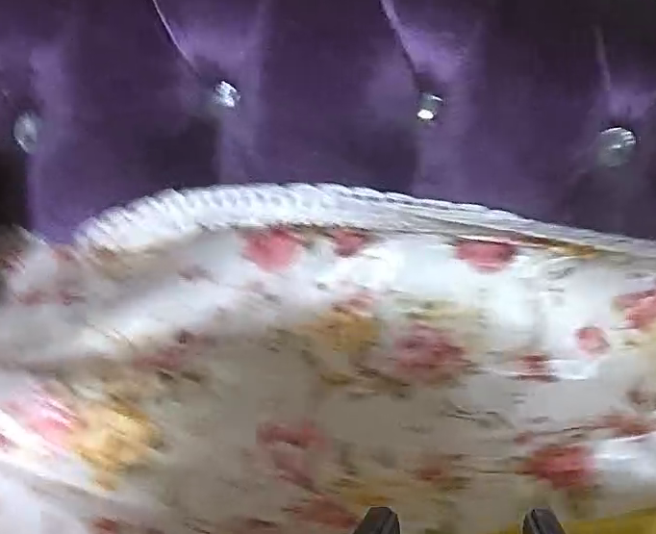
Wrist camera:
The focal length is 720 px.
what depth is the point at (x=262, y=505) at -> Approx. 194 mm.
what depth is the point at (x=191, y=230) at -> Approx. 321 mm.
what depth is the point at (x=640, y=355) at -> Approx. 245 mm.
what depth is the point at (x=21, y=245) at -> Approx. 343 mm.
